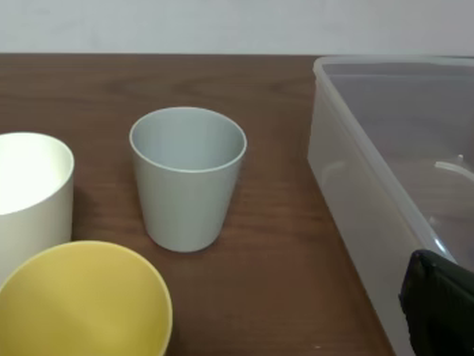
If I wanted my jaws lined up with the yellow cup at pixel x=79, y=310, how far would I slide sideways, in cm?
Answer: Around 5.3 centimetres to the left.
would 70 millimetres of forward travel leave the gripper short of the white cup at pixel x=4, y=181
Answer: yes
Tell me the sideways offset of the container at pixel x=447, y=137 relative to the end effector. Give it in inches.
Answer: For the container at pixel x=447, y=137: 9.7 inches to the right.
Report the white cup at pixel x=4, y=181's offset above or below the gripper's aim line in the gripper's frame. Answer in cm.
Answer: The up/down move of the end effector in its own frame that lines it up with the white cup at pixel x=4, y=181 is 9.3 centimetres down.
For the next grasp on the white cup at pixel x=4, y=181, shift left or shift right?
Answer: Left for the white cup at pixel x=4, y=181.
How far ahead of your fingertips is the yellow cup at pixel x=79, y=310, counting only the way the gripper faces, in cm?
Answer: Estimated 8.9 centimetres.
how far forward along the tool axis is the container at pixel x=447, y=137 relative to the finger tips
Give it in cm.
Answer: The container at pixel x=447, y=137: 29.3 centimetres.
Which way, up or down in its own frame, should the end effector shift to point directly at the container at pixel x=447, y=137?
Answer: To aim directly at the container at pixel x=447, y=137, the end effector must shift, in its own frame, down.
